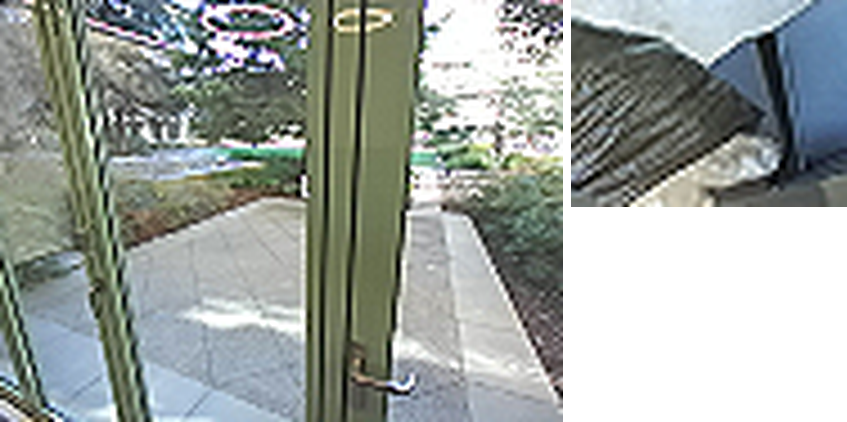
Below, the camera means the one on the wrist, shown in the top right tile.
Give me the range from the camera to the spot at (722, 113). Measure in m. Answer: About 0.473 m
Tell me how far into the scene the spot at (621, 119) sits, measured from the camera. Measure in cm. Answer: About 45.3 cm
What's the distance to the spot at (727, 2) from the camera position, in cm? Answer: About 109.0 cm
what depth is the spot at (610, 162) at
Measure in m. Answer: About 0.446 m
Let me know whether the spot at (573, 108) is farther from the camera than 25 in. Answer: No
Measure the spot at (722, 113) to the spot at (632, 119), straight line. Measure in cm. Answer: About 8.4 cm
